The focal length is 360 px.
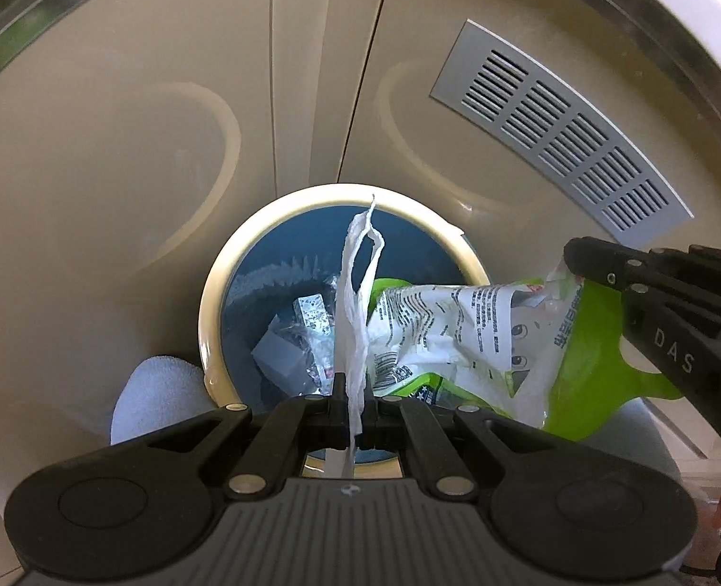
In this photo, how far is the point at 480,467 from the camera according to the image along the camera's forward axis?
0.070 meters

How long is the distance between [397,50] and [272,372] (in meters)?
0.429

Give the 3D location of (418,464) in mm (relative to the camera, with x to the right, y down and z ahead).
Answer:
(12, 36, 67)

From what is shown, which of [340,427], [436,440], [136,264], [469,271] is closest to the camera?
[436,440]

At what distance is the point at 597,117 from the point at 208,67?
0.257 meters

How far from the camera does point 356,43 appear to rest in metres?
0.241

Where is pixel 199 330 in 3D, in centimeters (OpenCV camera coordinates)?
(-13.8, 3.2, 27.8)

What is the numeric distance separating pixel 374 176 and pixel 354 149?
4.1 cm

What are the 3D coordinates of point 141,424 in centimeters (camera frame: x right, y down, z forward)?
(-17.5, 10.6, 22.8)

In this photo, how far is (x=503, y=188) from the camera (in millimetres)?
302

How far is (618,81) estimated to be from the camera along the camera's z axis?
14.8cm

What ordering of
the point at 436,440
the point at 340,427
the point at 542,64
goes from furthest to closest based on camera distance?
the point at 542,64, the point at 340,427, the point at 436,440

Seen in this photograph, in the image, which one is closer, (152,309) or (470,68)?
(470,68)

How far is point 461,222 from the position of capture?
384 millimetres

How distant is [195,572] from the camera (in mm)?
34

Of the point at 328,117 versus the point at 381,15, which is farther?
the point at 328,117

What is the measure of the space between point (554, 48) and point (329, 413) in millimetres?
244

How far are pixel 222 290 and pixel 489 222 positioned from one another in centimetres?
27.6

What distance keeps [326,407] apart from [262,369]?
1.336 ft

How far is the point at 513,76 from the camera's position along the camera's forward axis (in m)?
0.200

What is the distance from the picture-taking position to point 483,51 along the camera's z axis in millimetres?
195

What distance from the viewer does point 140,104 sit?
13.6cm

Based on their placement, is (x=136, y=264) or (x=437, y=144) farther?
(x=437, y=144)
